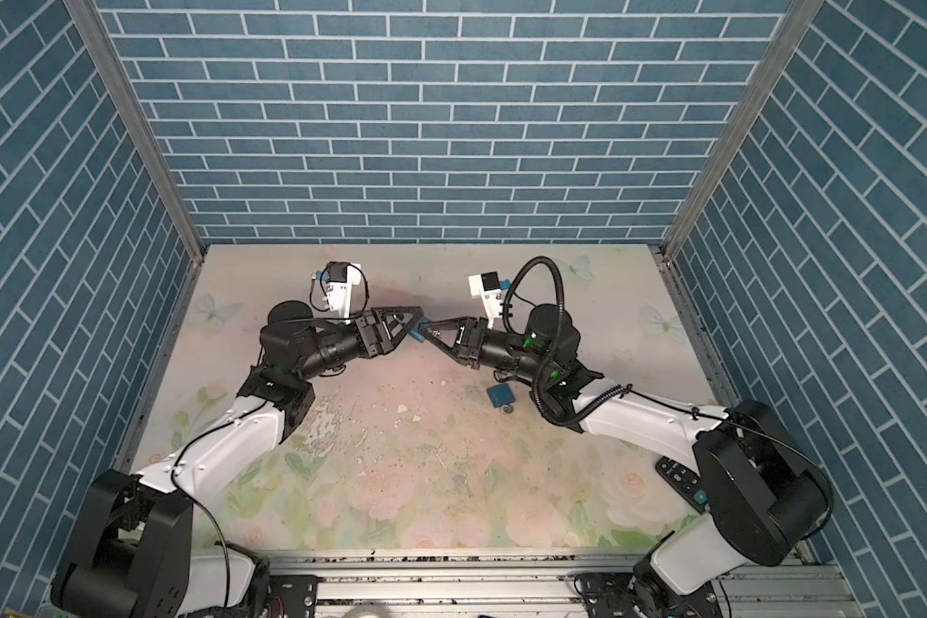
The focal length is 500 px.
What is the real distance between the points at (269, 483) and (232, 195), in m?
0.645
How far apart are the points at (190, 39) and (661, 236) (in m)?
1.136
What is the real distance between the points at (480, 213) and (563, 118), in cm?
28.7
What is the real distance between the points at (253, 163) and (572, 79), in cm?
67.6
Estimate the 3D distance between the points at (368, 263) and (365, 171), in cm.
25.0
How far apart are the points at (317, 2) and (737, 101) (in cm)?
81.9
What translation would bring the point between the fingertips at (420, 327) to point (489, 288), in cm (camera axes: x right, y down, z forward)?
10.6, -6.1, -1.5
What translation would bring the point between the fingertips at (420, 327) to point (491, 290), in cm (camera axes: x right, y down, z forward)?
10.8, -5.9, -1.5
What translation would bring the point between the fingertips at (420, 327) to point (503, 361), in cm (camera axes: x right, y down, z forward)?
12.1, 4.5, -5.1
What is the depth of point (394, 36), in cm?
87.6
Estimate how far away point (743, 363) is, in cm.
101.6
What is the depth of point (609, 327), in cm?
110.4
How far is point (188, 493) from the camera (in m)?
0.451
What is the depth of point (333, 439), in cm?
92.3
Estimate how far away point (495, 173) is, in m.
1.102
